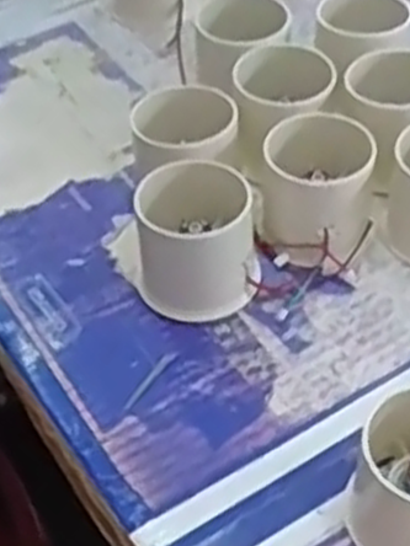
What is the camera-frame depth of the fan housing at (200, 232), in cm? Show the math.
Edges: (193, 160), (193, 324)
True span across the line of sight ≈ 7.4 cm
Apparent span = 324 - 160 = 164 px
Focal length ≈ 970 px
Depth = focal length × true span / apparent span = 970 × 7.4 / 164 = 43.8 cm
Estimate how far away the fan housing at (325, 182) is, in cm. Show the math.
Edges: (323, 111), (323, 270)
True span across the line of sight ≈ 7.5 cm
Apparent span = 270 - 111 = 159 px
Depth = focal length × true span / apparent span = 970 × 7.5 / 159 = 45.8 cm
